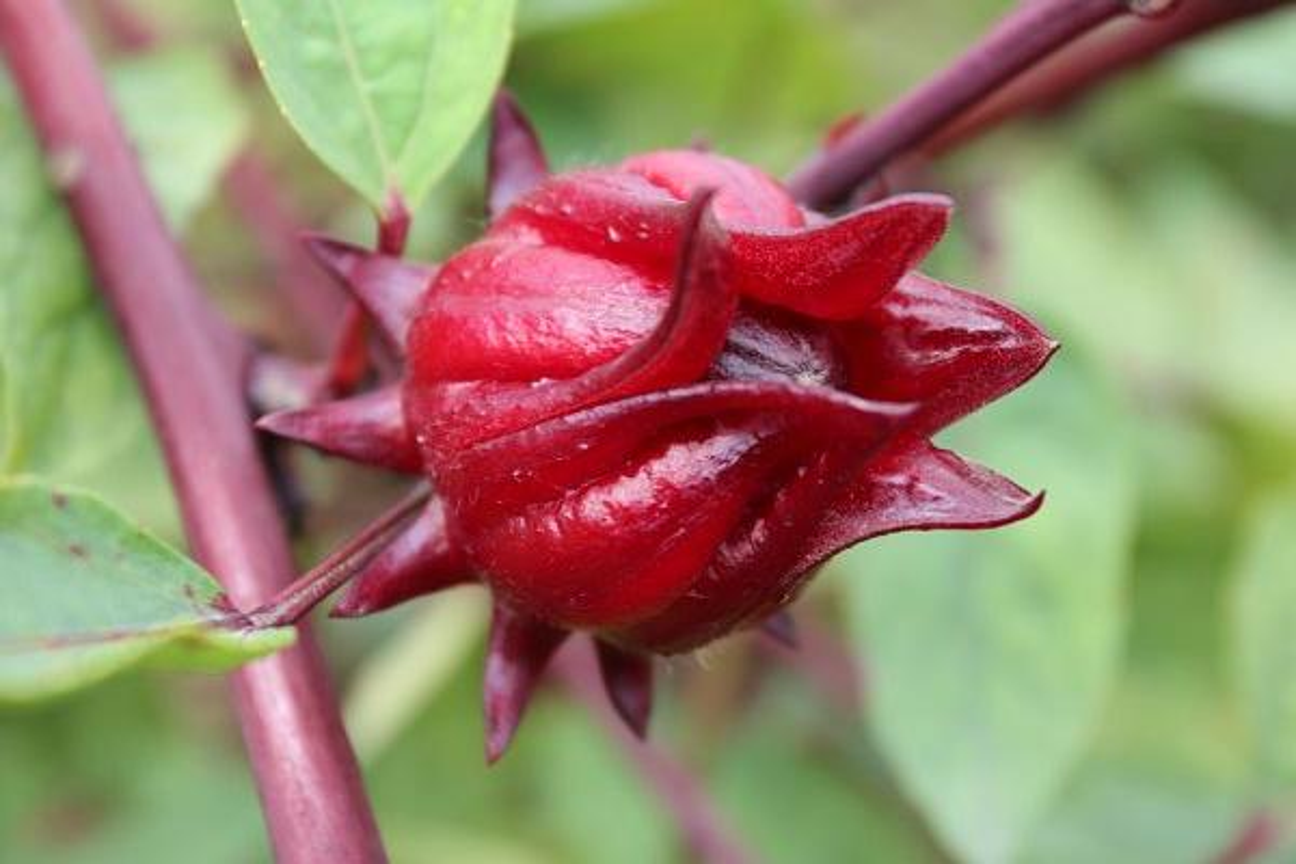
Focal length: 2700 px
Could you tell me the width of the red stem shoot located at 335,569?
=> 0.2 centimeters.
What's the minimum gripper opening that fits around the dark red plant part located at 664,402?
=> 3.1 centimeters.
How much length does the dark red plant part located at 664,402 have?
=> 5.1 centimeters.
